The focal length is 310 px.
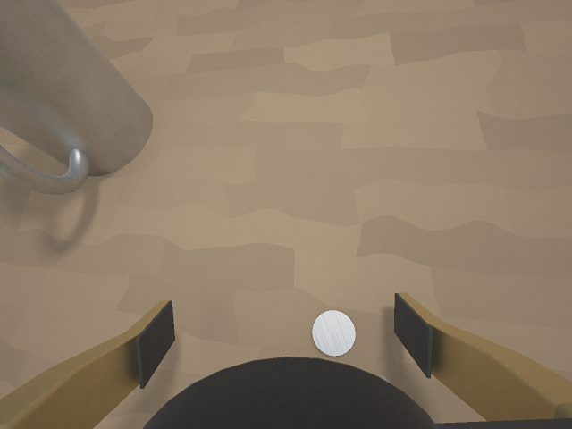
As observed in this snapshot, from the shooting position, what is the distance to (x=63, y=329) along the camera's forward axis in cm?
17.2

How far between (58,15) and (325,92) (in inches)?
5.67

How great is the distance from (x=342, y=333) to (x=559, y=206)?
0.392 ft

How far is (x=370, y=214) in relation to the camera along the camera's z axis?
163 mm

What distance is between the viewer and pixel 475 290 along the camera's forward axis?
0.14 metres

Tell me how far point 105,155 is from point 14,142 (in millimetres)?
107

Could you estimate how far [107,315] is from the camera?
17.0 centimetres

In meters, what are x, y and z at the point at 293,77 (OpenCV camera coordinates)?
(0.005, -0.092, 0.207)

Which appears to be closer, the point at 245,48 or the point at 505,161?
the point at 505,161

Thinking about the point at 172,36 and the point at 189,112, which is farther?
the point at 172,36

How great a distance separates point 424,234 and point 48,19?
0.20 m

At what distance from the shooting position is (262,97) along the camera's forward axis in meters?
0.21

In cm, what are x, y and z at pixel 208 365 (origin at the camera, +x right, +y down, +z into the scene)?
(-3.8, 7.4, 15.1)

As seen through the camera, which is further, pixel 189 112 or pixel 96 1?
pixel 96 1

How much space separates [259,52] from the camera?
0.22 meters

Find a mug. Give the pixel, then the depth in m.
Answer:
(63, 99), 0.156 m

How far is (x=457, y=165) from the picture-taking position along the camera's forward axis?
16.4 centimetres

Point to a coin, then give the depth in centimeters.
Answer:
[333,332], 14.3 centimeters

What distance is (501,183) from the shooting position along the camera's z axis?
0.511 ft
